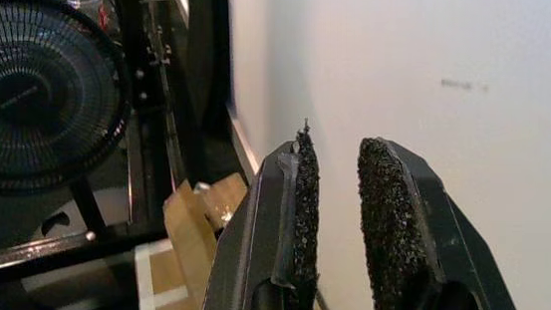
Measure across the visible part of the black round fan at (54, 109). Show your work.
True size: about 31.2 cm
Edge pixels: (54, 1), (54, 186)
Apparent size = 186 - 1 = 185 px
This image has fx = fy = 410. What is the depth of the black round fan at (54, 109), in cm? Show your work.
Depth = focal length * true size / apparent size = 410 * 31.2 / 185 = 69.1 cm
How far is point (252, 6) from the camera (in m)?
0.828
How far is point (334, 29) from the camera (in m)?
0.511
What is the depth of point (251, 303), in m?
0.061
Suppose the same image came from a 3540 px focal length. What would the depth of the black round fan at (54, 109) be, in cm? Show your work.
Depth = focal length * true size / apparent size = 3540 * 31.2 / 185 = 597.0 cm
